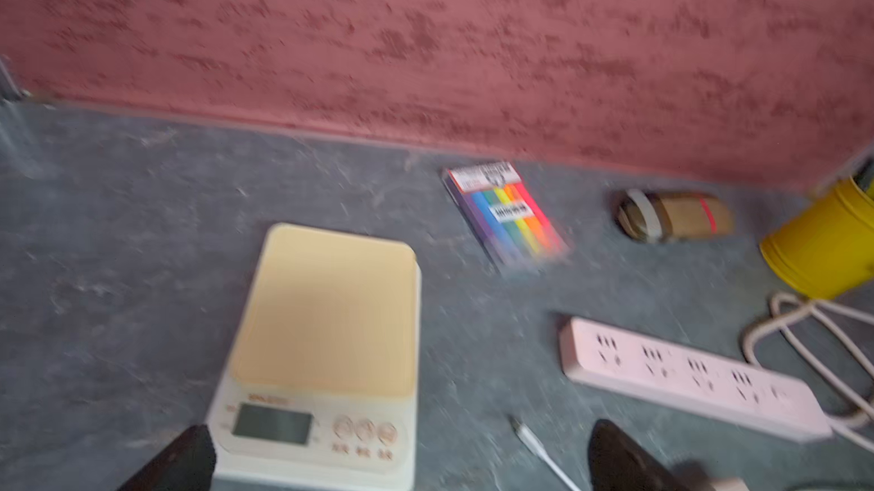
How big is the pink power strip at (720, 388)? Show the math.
Real span: about 23.8 cm
Edges: (560, 345), (826, 417)
Apparent span = sqrt((826 - 560)^2 + (417 - 345)^2) = 276 px
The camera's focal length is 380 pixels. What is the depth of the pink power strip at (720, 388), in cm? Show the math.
Depth = focal length * real span / apparent span = 380 * 23.8 / 276 = 32.8 cm
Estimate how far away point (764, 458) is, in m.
0.323
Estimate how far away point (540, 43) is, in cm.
42.3
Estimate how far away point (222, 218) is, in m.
0.356
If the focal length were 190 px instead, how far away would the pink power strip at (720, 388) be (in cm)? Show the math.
Depth = focal length * real span / apparent span = 190 * 23.8 / 276 = 16.4 cm
